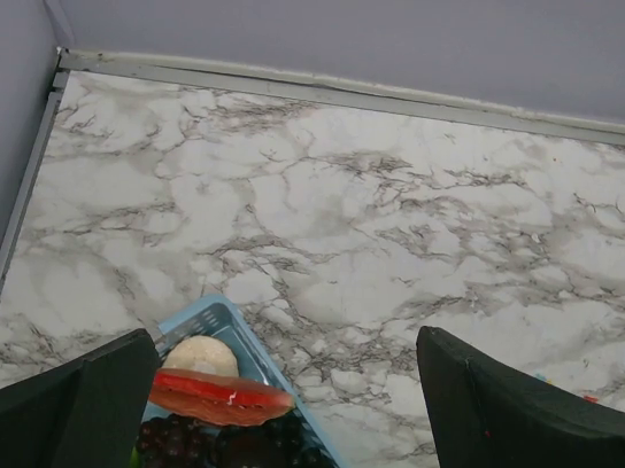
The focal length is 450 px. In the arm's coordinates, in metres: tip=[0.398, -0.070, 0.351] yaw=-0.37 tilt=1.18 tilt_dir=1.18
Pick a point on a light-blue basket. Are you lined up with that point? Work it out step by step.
Light-blue basket: at (213, 316)
Where the gripper would land if lowered vertically: (281, 387)
Error right in the picture ≈ -0.065 m
Error up in the picture ≈ 0.071 m
Picture right, in the arm's axes = (cos(yaw), sin(yaw)) = (cos(-0.37), sin(-0.37)) = (0.932, -0.362)
Picture up, in the arm's axes = (-sin(yaw), cos(yaw)) = (0.362, 0.932)
Move = error right · picture right + error up · picture up = -0.065 · (0.932, -0.362) + 0.071 · (0.362, 0.932) = (-0.035, 0.090) m
Target = tip + move = (0.398, -0.070) + (-0.035, 0.090) = (0.363, 0.020) m
Distance to move = √((-0.035)² + 0.090²) = 0.097 m
Lined up (within 0.02 m)? 0.097 ≥ 0.02, so no
